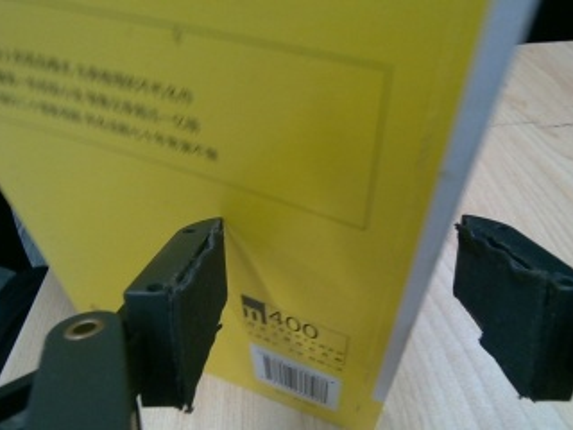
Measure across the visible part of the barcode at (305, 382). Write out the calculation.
True size ≈ 3.4 cm
Endpoints: (254, 361), (336, 395)
Size in pixels = √((336 − 254)² + (395 − 361)²) = 89 px
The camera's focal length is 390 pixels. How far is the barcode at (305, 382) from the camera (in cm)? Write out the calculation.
Distance from the camera = focal length × true size ÷ size in pixels = 390 × 3.4 ÷ 89 = 14.9 cm
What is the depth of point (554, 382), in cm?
7.3
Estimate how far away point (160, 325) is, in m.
0.064
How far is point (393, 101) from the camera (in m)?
0.073
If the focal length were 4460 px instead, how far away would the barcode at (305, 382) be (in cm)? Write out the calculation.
Distance from the camera = focal length × true size ÷ size in pixels = 4460 × 3.4 ÷ 89 = 170.4 cm
